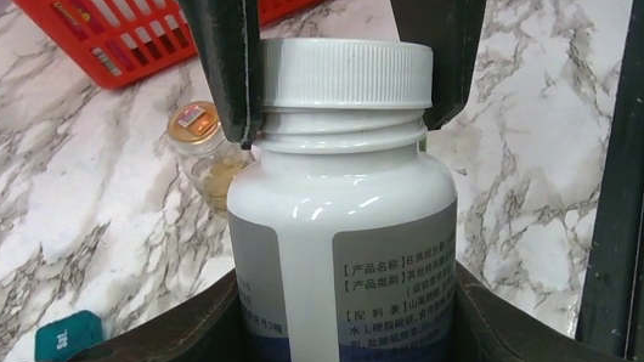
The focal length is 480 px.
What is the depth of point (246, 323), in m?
0.104
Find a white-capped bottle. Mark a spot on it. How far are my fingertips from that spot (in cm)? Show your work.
Where the fingertips would meet: at (355, 268), depth: about 14.9 cm
White-capped bottle: at (344, 211), depth: about 8.3 cm
Ahead = object depth - fingertip depth = 8.3 - 14.9 = -6.6 cm
Right of the fingertips: about 0.1 cm
Down from the fingertips: about -1.8 cm
Total distance = sqrt(ahead^2 + right^2 + down^2) = sqrt((-6.6)^2 + 0.1^2 + (-1.8)^2) = 6.8 cm
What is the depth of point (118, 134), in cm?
45.1
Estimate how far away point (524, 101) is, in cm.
43.1
